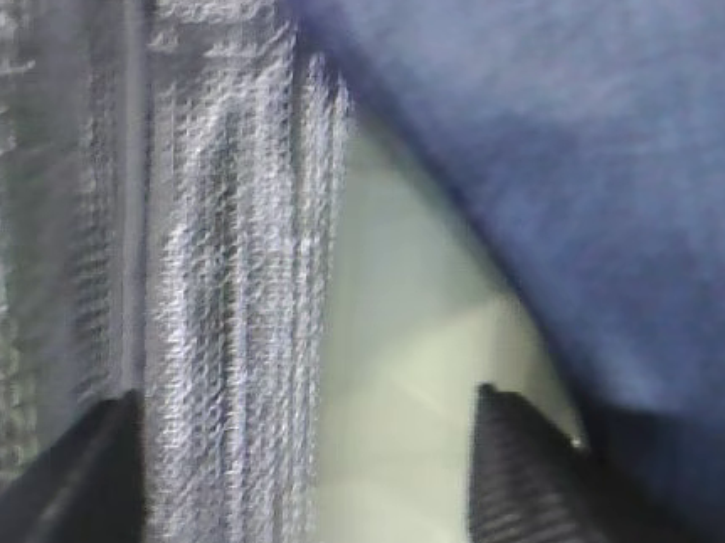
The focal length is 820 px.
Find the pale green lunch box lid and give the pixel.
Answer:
[414,434]

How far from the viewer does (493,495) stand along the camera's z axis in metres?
0.104

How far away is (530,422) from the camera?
10.4 cm

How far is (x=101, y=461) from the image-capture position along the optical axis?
3.64 inches

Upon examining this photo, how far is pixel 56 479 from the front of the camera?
88 millimetres

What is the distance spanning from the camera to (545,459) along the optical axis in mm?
95

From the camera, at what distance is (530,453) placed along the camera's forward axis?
0.097m
